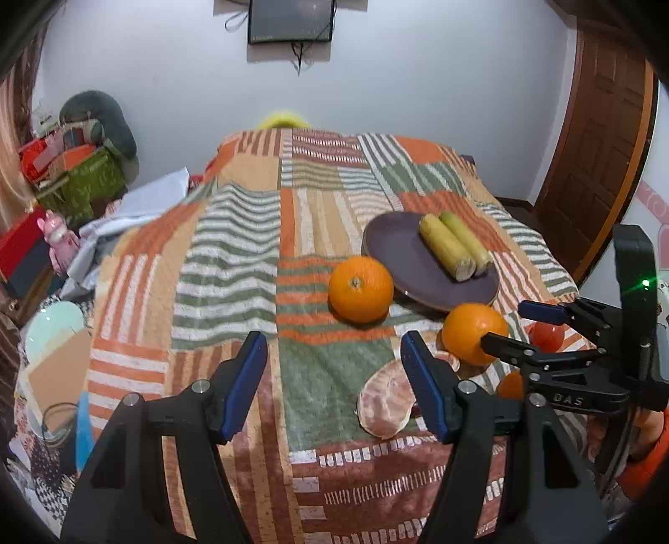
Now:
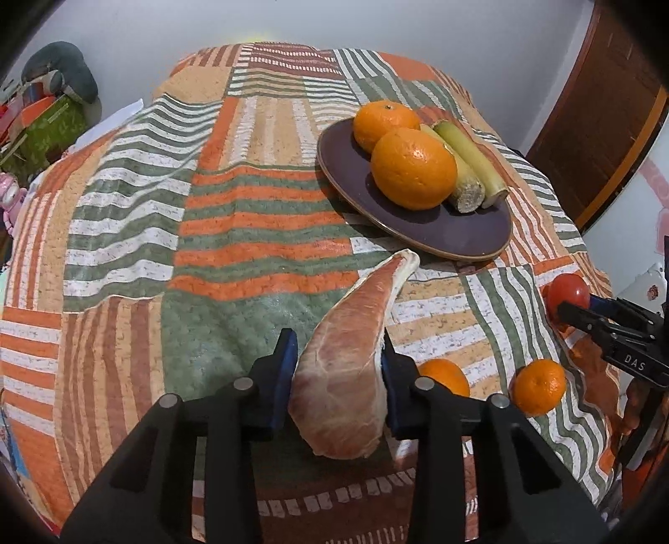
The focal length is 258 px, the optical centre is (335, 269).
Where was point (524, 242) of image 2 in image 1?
[511, 295]
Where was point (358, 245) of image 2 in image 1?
[394, 310]
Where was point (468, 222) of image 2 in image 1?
[465, 287]
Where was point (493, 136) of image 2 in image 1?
[494, 205]
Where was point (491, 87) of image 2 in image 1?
[496, 143]
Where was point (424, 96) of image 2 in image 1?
[435, 180]
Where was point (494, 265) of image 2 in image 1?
hidden
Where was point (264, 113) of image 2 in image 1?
[315, 206]
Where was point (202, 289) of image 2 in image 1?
[300, 338]
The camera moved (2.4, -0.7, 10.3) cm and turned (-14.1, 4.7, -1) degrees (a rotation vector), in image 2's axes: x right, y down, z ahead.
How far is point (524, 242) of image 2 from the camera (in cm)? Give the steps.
Match in image 1: (511, 295)
Lens distortion: too large to triangulate
Depth ≈ 22.0 cm
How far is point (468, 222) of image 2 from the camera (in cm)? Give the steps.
Match in image 1: (465, 287)
Lens distortion: too large to triangulate
Depth ≈ 20.4 cm
